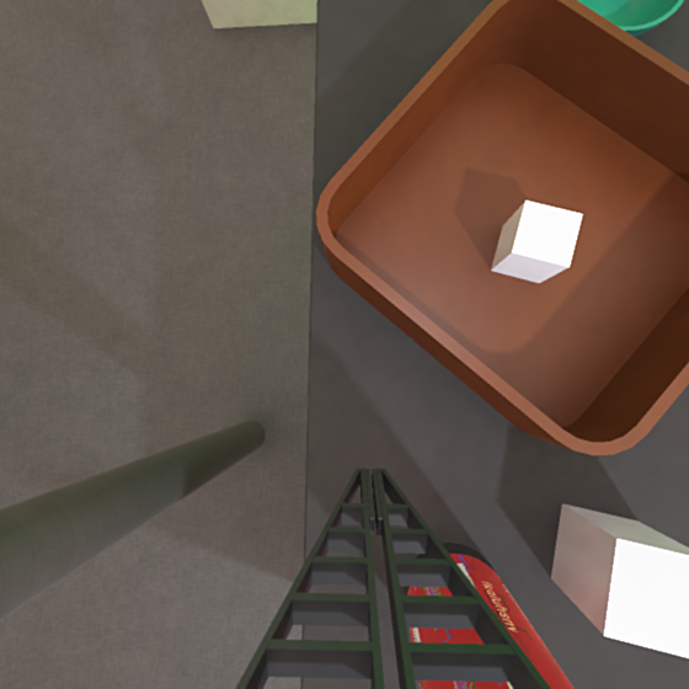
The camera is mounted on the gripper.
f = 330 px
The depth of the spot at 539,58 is 24.9 cm.
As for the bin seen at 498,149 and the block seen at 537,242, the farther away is the bin.
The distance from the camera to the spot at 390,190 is 25.9 cm.
